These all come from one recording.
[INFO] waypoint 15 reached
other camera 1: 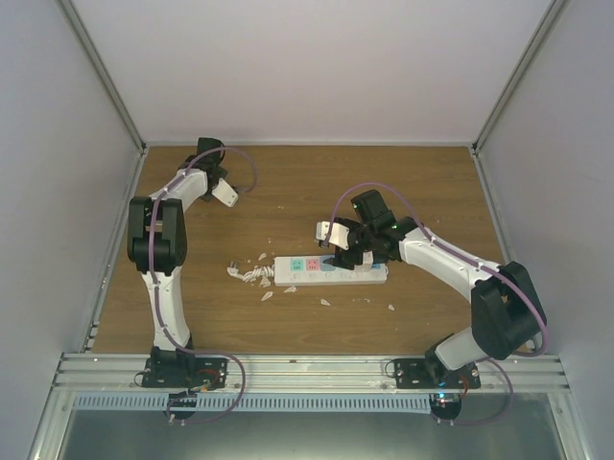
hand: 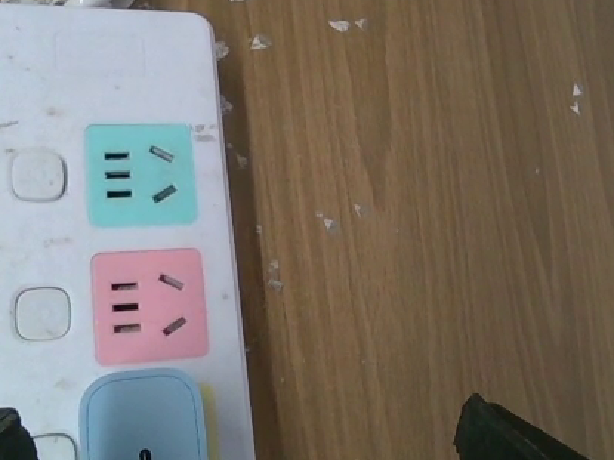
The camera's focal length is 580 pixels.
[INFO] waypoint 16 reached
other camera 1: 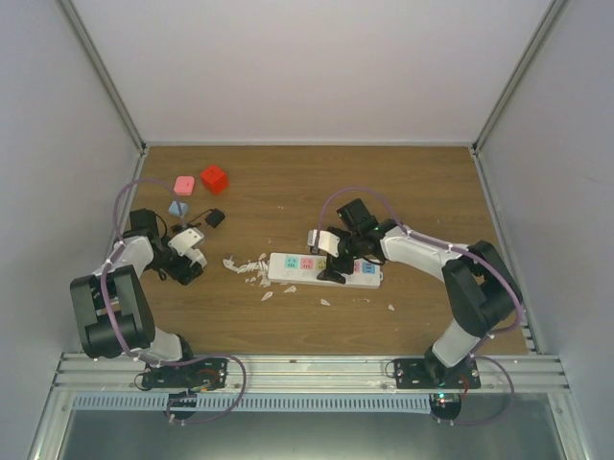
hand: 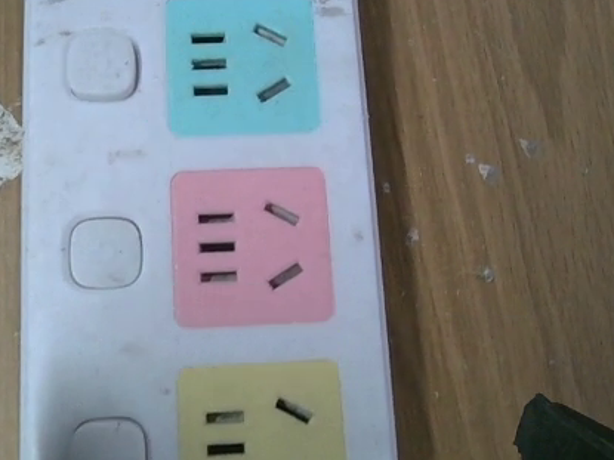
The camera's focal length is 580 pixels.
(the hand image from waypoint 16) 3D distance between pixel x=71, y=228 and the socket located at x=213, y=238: 0.030 metres.
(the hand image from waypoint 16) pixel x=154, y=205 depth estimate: 0.122 metres.
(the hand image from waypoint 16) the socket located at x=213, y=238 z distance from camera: 0.123 metres.
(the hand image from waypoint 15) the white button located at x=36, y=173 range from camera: 0.167 metres.
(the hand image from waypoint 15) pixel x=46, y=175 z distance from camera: 0.168 metres.
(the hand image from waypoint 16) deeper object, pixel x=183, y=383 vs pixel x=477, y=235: Pixel x=477, y=235.
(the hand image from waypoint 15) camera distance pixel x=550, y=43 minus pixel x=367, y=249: 0.062 metres.
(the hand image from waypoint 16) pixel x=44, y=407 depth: 0.111 metres.
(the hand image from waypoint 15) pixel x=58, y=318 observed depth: 0.160 metres.
